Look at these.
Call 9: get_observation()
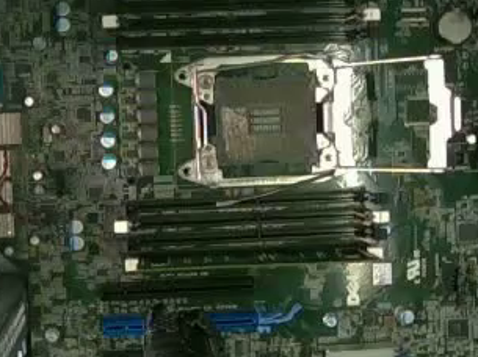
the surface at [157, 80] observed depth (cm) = 35.1
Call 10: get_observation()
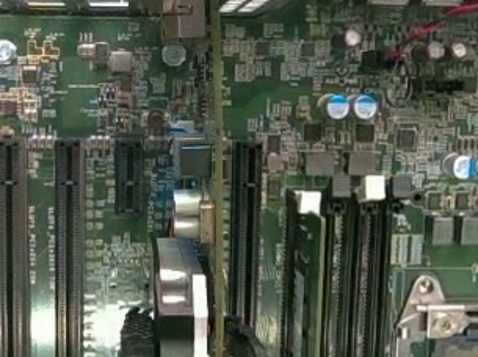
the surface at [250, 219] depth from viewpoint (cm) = 21.9
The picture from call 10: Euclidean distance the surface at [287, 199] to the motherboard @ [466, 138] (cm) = 6.8
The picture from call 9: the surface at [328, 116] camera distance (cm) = 36.4
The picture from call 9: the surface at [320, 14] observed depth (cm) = 36.1
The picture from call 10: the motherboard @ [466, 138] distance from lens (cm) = 23.2
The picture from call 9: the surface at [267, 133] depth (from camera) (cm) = 36.3
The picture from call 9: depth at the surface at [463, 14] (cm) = 37.3
